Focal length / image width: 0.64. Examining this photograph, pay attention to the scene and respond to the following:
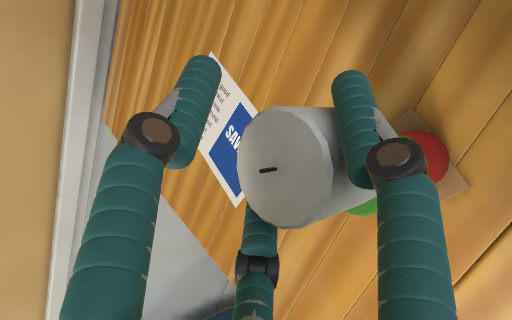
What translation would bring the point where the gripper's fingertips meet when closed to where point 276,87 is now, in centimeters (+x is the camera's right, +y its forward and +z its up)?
(1.5, 21.4, 6.3)

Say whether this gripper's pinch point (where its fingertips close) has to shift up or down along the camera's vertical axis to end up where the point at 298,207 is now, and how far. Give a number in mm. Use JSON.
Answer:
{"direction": "down", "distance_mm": 28}

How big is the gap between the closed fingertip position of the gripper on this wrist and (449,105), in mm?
171

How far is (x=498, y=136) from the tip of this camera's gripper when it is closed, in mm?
177

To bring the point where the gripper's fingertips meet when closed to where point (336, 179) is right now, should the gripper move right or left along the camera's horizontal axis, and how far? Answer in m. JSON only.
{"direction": "right", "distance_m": 0.019}

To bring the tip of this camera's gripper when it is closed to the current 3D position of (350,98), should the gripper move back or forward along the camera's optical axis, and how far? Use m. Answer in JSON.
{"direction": "back", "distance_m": 0.021}

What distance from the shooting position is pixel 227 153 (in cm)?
40.5

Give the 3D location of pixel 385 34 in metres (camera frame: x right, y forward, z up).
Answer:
(0.102, 0.262, 0.099)

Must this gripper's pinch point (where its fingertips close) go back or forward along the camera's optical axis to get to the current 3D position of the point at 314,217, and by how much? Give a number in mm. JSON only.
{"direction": "back", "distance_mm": 21}

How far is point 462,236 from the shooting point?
23.9cm

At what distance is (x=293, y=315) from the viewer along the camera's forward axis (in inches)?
14.08

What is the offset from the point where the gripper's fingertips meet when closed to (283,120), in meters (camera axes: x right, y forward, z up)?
(0.003, -0.017, 0.001)

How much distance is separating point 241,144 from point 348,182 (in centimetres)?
4.2

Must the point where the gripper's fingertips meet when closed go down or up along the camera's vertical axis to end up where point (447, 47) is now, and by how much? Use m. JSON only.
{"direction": "up", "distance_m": 0.067}

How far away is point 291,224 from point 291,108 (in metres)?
0.039

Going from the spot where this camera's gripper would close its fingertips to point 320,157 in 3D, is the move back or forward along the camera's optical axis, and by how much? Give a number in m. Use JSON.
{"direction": "back", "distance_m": 0.026}

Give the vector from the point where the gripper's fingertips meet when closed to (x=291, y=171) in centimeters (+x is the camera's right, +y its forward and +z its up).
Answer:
(0.6, -1.7, -1.6)

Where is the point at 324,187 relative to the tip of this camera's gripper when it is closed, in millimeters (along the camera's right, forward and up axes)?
(15, -26, -21)

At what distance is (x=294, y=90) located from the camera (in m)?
0.328

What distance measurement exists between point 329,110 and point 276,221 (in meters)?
0.045
